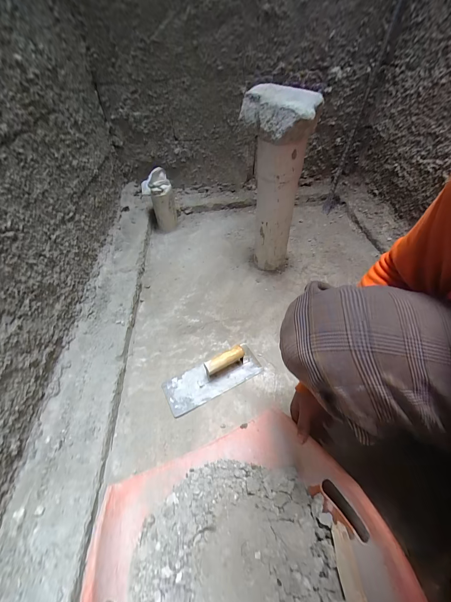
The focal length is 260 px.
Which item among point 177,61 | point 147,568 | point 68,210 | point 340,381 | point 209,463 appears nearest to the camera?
point 340,381

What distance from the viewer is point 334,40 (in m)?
1.052

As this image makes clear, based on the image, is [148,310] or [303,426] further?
[148,310]

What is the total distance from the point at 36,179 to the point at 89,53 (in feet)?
2.061

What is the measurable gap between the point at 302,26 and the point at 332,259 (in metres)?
0.908

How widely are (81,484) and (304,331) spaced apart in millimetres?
505

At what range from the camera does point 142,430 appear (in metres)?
0.588

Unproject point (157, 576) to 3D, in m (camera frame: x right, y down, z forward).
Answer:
(-0.103, 0.418, 0.394)

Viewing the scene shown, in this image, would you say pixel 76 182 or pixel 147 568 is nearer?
pixel 147 568

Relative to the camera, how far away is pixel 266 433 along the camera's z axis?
52.8 cm

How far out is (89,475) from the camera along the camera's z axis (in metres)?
0.487

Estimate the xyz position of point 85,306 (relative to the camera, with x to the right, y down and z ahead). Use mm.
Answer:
(-406, 17, 754)

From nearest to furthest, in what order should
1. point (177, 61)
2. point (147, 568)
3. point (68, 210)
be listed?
point (147, 568)
point (68, 210)
point (177, 61)

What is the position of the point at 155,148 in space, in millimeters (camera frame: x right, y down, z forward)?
(-315, -684, 1167)

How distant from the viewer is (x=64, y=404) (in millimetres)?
581

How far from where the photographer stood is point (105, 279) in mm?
861

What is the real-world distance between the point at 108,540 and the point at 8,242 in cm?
55.8

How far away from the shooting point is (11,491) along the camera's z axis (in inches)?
17.73

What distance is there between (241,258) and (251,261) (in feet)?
0.143

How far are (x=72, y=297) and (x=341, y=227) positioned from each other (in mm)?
1088

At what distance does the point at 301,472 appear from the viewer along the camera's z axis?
1.566 feet

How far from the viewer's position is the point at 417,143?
91.6cm

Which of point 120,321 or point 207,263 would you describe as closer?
point 120,321
